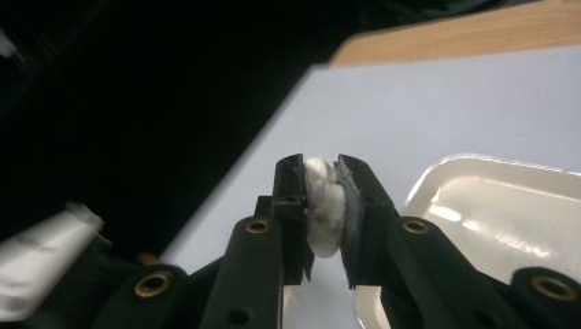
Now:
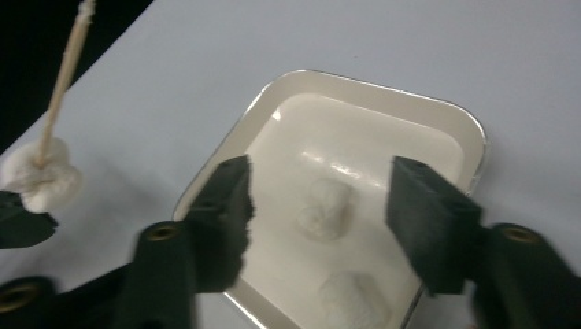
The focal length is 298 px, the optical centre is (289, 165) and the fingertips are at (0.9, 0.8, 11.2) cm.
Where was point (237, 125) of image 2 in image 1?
[403, 211]
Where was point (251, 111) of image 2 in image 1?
[414, 197]
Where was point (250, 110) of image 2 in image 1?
[413, 196]
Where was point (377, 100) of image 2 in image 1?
[549, 183]
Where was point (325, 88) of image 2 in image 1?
[488, 171]
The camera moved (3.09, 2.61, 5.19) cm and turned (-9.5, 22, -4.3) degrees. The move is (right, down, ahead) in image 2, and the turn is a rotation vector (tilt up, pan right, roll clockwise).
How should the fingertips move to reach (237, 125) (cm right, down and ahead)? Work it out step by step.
Same point in image 1: (403, 211)
Lens distortion: small
With the camera's turn undone = (403, 211) rotated by (9.5, -22, 4.3) degrees = (281, 163)
Disparity in x = 281 - 237 = 44 px
Pixels from centre = 281 - 289 = -8 px
Depth = (focal length * move right - pixels from centre * move ahead) / disparity = (298 * 3.09 - (-8) * 5.19) / 44 = (920.82 - (-41.52)) / 44 = 962.34 / 44 = 21.9 cm
Right of the camera = (x - centre x) * depth / focal length = (237 - 289) * 21.9 / 298 = -3.8 cm
Down from the camera = (y - centre y) * depth / focal length = (125 - 165) * 21.9 / 298 = -2.9 cm
From the fingertips = (right, down, depth) - fingertips = (-3.8, -2.9, 21.9) - (0.9, 0.8, 11.2) = (-4.7, -3.7, 10.7) cm
Between the fingers? no
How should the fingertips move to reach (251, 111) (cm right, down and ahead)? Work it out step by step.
Same point in image 1: (414, 197)
Lens distortion: small
With the camera's turn undone = (414, 197) rotated by (9.5, -22, 4.3) degrees = (292, 151)
Disparity in x = 292 - 251 = 41 px
Pixels from centre = 292 - 289 = 3 px
Depth = (focal length * move right - pixels from centre * move ahead) / disparity = (298 * 3.09 - 3 * 5.19) / 41 = (920.82 - 15.57) / 41 = 905.25 / 41 = 22.1 cm
Right of the camera = (x - centre x) * depth / focal length = (251 - 289) * 22.1 / 298 = -2.8 cm
Down from the camera = (y - centre y) * depth / focal length = (111 - 165) * 22.1 / 298 = -4.0 cm
From the fingertips = (right, down, depth) - fingertips = (-2.8, -4.0, 22.1) - (0.9, 0.8, 11.2) = (-3.7, -4.8, 10.9) cm
Between the fingers? no
